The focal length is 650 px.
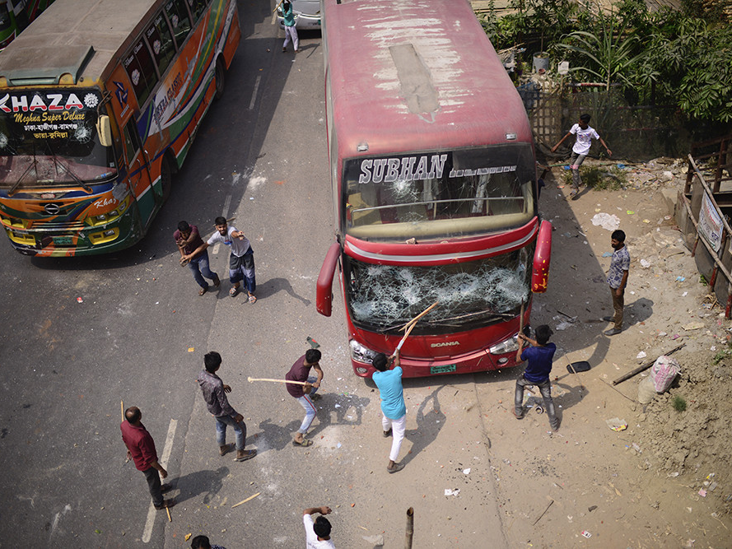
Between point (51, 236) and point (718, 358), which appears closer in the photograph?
point (718, 358)

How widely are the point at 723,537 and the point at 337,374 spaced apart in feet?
15.5

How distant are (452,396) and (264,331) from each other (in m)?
2.88

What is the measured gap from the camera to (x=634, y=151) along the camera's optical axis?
39.8 feet

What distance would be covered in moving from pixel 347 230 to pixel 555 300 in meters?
3.80

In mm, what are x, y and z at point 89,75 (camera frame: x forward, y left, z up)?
(9498, 4039, 2910)

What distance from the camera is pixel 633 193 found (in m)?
11.4

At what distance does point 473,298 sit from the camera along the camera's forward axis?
7.44 meters

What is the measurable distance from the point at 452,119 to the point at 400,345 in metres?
2.55

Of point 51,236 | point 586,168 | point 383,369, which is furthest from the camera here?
point 586,168

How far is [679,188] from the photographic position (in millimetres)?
11191

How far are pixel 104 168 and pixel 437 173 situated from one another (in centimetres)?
552

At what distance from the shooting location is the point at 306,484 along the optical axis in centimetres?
735

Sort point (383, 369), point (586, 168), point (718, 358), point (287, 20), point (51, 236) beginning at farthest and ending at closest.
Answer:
1. point (287, 20)
2. point (586, 168)
3. point (51, 236)
4. point (718, 358)
5. point (383, 369)

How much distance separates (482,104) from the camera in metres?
7.31

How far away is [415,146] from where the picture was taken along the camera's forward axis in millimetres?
6948

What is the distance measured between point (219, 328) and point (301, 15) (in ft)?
32.2

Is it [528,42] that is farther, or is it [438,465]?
[528,42]

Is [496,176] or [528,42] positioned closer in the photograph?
[496,176]

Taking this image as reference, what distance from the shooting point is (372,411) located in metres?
8.15

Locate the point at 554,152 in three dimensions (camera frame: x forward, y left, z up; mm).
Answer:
(12305, -3597, 2324)

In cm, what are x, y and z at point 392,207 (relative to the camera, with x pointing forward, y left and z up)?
(717, -29, 74)

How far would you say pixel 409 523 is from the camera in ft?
18.5
